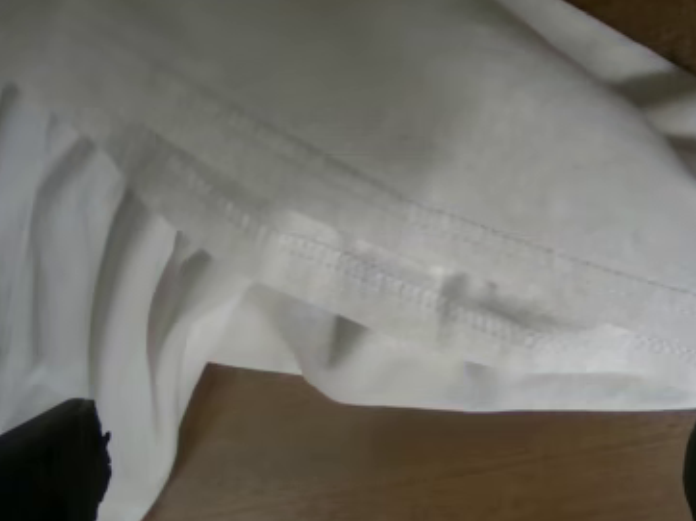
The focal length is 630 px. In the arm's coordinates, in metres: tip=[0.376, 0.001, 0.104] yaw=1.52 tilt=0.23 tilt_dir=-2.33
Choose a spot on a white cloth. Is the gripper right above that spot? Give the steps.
White cloth: pixel (377, 185)
Where the gripper would land: (451, 249)
Gap right in the image ≈ -0.021 m
Gap up in the image ≈ 0.017 m
Image right, in the arm's axes = (cos(yaw), sin(yaw)) = (cos(1.52), sin(1.52)) = (0.051, 0.999)
Image up, in the arm's axes = (-sin(yaw), cos(yaw)) = (-0.999, 0.051)
Move = gap right × image right + gap up × image up = -0.021 × (0.051, 0.999) + 0.017 × (-0.999, 0.051) = (-0.018, -0.020) m
Goal = tip + move = (0.376, 0.001) + (-0.018, -0.020) = (0.358, -0.019) m
Distance to move = √((-0.018)² + (-0.020)²) = 0.027 m
Lined up (within 0.02 m)? 0.027 ≥ 0.02, so no
